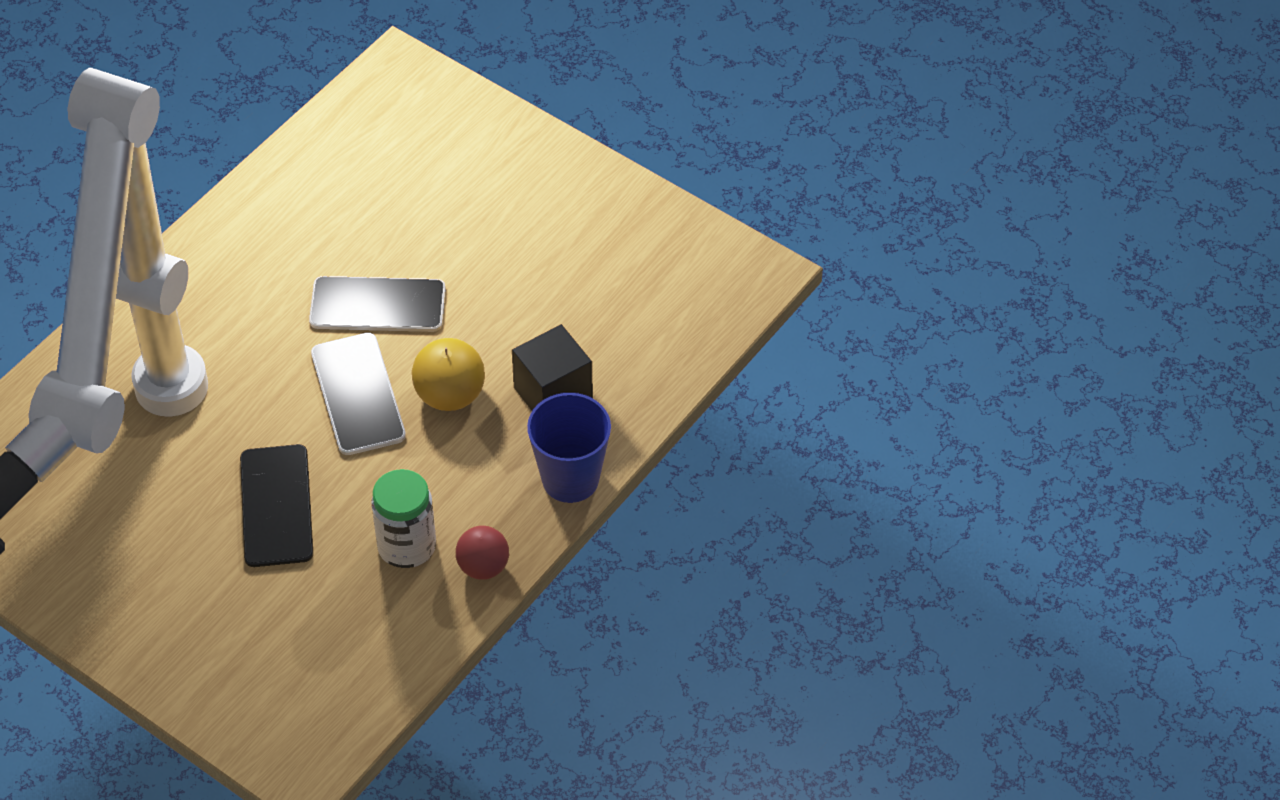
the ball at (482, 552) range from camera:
2.72 m
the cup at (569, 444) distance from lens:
2.83 m
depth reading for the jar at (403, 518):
2.69 m
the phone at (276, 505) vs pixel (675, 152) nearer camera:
the phone at (276, 505)
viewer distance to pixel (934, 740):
3.71 m
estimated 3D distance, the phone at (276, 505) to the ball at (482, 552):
0.25 m
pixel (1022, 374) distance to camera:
4.10 m
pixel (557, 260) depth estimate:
3.02 m
